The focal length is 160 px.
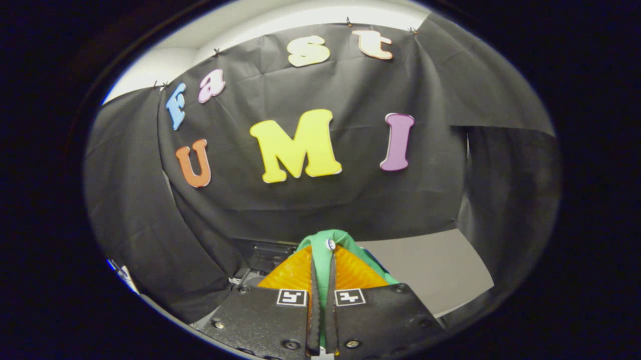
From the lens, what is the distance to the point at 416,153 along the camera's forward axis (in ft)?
2.224

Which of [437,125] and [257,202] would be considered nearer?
[437,125]

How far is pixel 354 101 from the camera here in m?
0.578

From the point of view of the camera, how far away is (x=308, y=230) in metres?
0.859

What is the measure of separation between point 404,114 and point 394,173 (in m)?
0.321

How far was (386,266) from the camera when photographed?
339mm

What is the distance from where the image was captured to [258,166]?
28.13 inches

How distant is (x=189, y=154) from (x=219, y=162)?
0.936ft

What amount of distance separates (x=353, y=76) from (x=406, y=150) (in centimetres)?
45.0

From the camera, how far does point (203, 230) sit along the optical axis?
946 millimetres

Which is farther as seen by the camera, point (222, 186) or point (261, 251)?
point (222, 186)

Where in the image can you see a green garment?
(328, 240)

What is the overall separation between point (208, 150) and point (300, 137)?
21.54 inches

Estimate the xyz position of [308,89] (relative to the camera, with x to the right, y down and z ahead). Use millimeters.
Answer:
(-69, -467, 571)

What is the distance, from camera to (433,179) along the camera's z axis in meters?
0.670

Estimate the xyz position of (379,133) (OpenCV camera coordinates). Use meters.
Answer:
(0.233, -0.259, 0.634)

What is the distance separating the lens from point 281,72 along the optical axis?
1.782 ft

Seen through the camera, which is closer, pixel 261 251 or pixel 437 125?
pixel 261 251
